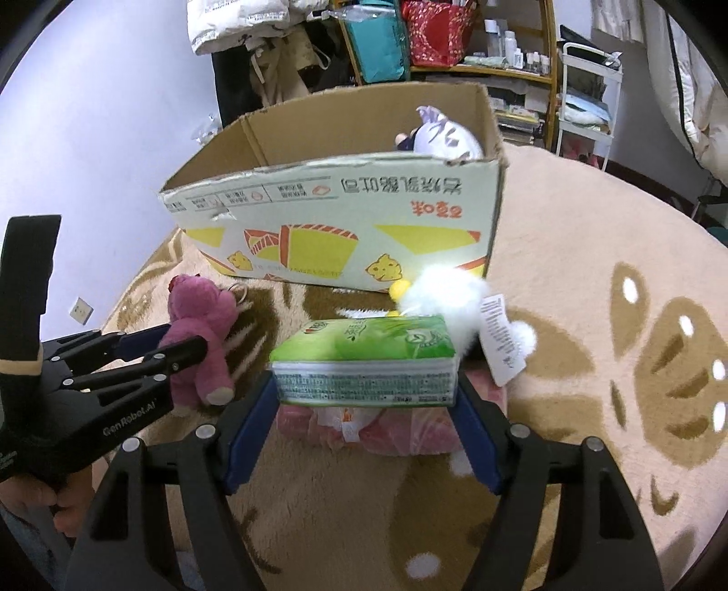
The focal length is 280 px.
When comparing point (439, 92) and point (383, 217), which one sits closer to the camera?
point (383, 217)

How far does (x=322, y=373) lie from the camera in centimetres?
10.6

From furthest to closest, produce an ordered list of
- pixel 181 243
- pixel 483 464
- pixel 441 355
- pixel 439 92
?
pixel 181 243
pixel 439 92
pixel 441 355
pixel 483 464

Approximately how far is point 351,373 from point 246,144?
28.1 centimetres

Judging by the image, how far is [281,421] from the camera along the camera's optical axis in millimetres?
159

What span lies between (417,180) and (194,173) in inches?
8.20

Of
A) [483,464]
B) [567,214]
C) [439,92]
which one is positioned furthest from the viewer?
[567,214]

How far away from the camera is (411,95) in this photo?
0.190 m

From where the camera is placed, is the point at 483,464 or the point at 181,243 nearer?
the point at 483,464

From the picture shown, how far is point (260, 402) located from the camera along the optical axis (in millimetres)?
92

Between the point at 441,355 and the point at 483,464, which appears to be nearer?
the point at 483,464

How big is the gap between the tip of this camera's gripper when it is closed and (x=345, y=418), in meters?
0.036

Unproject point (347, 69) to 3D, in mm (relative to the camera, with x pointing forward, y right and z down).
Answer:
(824, -58, -909)

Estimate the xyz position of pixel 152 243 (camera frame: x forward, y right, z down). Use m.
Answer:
(0.926, -0.888, -0.243)

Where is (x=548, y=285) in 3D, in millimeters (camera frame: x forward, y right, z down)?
(182, 144, -12)

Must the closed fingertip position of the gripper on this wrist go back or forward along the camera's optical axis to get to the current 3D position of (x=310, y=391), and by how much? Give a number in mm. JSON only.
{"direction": "back", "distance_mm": 20}

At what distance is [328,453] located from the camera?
0.521 ft

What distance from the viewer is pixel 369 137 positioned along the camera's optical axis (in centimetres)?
23.8

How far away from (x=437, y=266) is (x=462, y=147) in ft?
0.259

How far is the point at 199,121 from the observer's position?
85.8 cm

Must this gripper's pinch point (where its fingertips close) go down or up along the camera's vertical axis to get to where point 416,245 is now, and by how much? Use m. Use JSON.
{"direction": "up", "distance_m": 0.068}

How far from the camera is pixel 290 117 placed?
9.20 inches

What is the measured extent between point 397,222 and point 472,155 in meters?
0.071

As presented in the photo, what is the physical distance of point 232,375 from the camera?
207 mm

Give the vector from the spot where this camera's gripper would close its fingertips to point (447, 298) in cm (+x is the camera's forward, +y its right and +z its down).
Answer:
(2.0, 4.5, -3.8)

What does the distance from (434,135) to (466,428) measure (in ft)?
0.556
